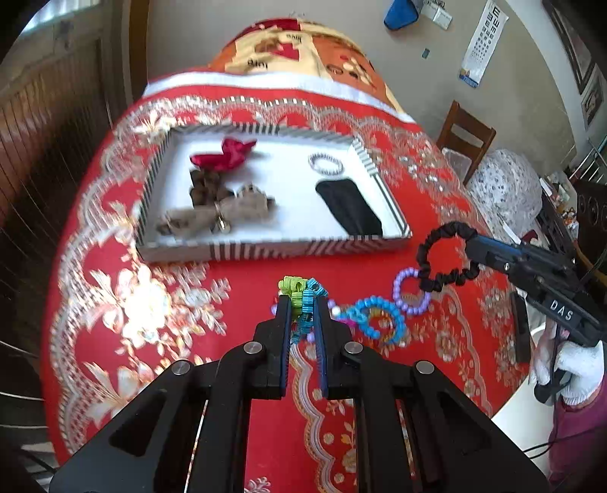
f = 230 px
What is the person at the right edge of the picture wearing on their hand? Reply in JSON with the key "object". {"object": "white glove"}
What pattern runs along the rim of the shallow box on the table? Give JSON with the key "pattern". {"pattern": "stripes"}
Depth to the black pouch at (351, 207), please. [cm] 29.7 cm
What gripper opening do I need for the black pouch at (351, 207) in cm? 4.8 cm
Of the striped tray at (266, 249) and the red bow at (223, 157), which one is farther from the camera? the red bow
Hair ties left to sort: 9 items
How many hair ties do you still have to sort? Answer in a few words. 9 items
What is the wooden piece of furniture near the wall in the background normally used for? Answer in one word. Sitting
